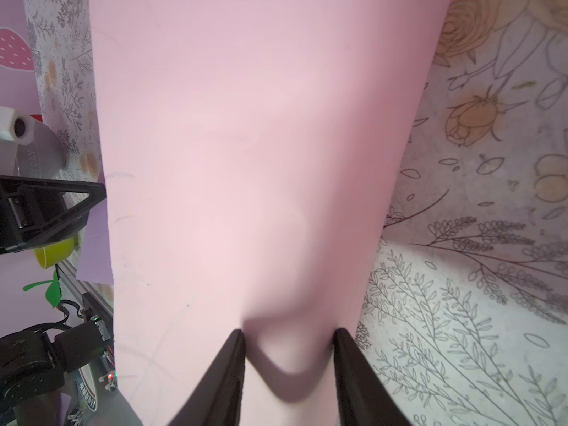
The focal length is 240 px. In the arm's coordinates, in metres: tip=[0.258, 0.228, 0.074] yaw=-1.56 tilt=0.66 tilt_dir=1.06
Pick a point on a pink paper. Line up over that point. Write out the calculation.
Pink paper: at (247, 147)
Spot straight below the gripper: (287, 343)
Error right in the image ≈ -0.008 m
Error up in the image ≈ 0.070 m
Image right, in the arm's axes = (cos(yaw), sin(yaw)) = (cos(-1.56), sin(-1.56)) = (0.011, -1.000)
Image up, in the arm's axes = (-sin(yaw), cos(yaw)) = (1.000, 0.011)
Move = error right × image right + error up × image up = -0.008 × (0.011, -1.000) + 0.070 × (1.000, 0.011) = (0.070, 0.009) m
Target = tip + move = (0.258, 0.228) + (0.070, 0.009) = (0.328, 0.237) m
Length of the move = √(0.070² + 0.009²) = 0.071 m
Lined up before the move (within 0.02 m)? 0.071 ≥ 0.02, so no
